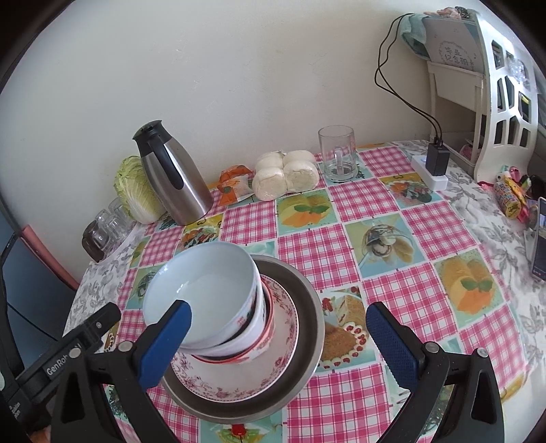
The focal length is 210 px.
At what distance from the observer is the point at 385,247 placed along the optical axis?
30.8cm

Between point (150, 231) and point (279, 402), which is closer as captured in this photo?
point (279, 402)

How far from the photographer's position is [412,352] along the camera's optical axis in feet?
0.198

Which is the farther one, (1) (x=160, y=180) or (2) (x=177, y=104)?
(2) (x=177, y=104)

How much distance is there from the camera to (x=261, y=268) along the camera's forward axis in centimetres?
28.8

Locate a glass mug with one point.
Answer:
[338,153]

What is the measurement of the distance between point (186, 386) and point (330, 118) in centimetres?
67.1

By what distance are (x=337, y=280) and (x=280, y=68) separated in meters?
0.527

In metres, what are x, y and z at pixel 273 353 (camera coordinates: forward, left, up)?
(0.216, 0.003, -0.130)

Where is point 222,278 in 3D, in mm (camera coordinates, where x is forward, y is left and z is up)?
(195, 52, -37)

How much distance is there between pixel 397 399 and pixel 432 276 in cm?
18.3

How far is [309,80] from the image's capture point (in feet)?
1.431

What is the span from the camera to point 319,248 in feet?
1.130

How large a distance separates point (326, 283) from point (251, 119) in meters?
0.479

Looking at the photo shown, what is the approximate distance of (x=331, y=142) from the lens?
1.268 feet

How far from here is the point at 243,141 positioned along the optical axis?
56.1cm

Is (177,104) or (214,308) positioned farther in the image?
(177,104)

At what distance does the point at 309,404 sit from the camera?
19.1 cm
